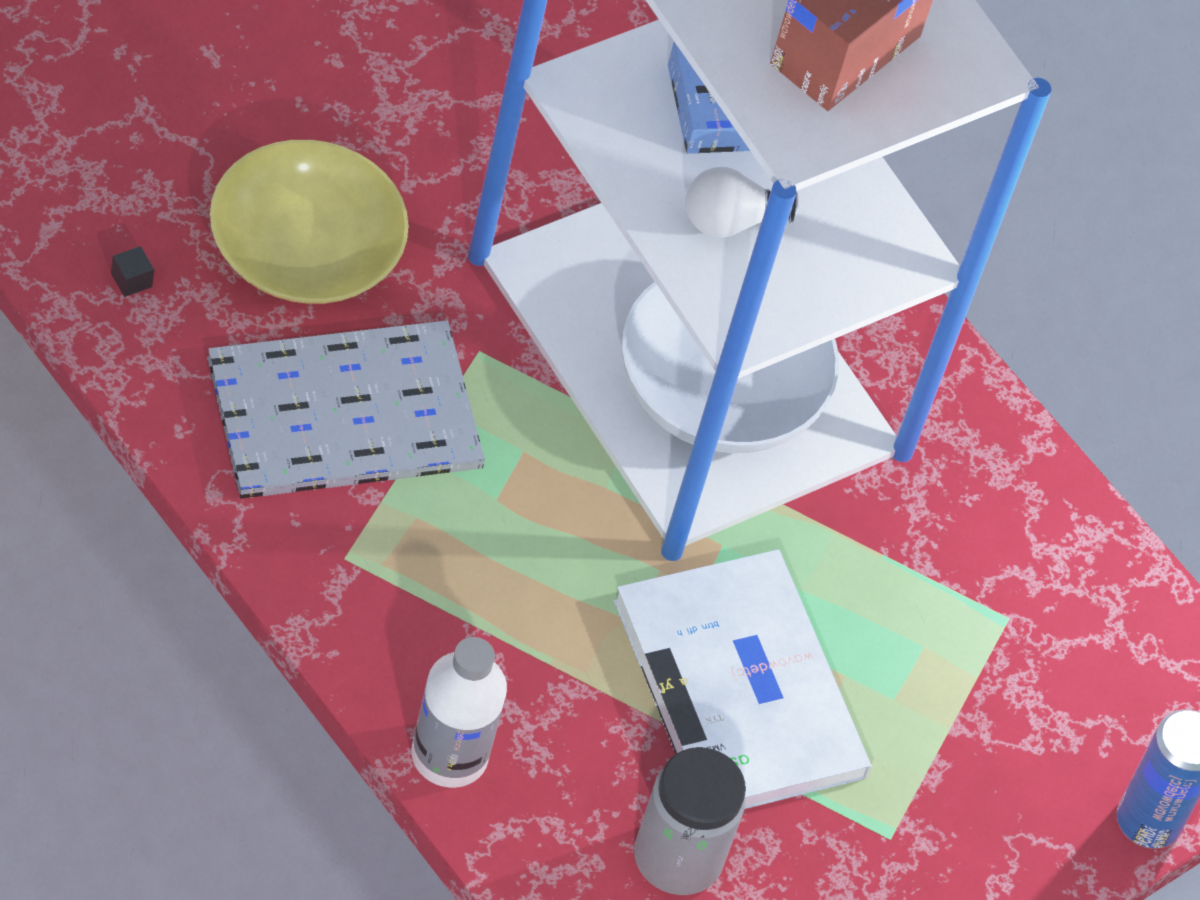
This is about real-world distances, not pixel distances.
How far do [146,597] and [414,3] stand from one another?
0.938 m

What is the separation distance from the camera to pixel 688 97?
3.587 m

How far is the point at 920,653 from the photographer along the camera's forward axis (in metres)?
3.679

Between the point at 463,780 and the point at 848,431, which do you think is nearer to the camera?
the point at 463,780

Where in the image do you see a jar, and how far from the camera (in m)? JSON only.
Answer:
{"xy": [690, 821], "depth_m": 3.435}

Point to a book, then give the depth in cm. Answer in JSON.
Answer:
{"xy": [344, 409], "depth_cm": 370.7}

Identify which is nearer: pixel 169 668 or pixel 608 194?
pixel 608 194

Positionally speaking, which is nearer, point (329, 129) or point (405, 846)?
point (329, 129)

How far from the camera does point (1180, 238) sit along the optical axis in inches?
201.47

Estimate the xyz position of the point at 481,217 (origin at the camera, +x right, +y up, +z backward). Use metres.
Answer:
(-0.096, 0.189, -3.766)

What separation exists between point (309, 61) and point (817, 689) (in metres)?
0.719

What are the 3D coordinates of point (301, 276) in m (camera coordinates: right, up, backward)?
(-0.243, 0.141, -3.782)

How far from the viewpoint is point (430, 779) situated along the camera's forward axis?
3.549 metres

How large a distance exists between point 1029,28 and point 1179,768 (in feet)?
6.180

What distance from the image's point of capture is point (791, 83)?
131.45 inches

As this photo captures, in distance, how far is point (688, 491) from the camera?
11.831 ft

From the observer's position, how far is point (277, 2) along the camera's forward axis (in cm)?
393.6

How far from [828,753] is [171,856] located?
111.3cm

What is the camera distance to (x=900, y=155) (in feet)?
16.803
